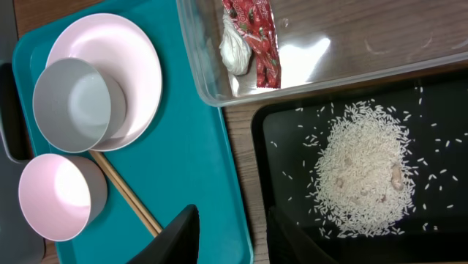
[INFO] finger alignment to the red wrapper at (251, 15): 2.0 centimeters right, 7.9 centimeters up
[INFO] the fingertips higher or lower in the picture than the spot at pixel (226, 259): higher
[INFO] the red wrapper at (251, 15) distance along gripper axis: 22.3 centimeters
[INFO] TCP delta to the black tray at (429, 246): 22.0 centimeters right, 15.5 centimeters down, 11.6 centimeters forward
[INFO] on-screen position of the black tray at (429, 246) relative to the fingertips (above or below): below
